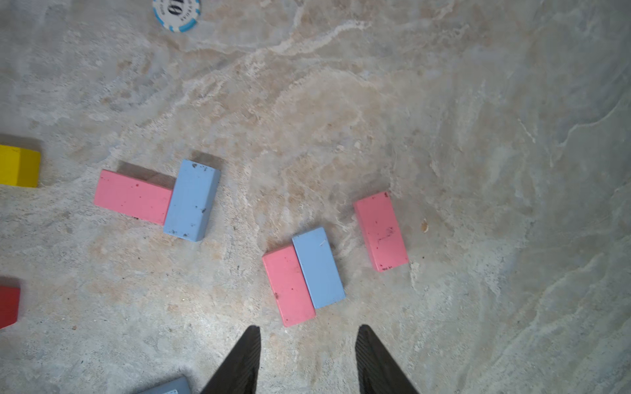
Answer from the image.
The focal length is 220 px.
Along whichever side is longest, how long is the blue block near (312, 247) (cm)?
6.0

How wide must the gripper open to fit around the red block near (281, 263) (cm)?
2.8

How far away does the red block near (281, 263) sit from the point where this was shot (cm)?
18.8

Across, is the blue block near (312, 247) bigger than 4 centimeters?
No.

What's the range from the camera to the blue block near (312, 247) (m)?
0.189

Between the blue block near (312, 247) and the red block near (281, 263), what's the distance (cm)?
2.9

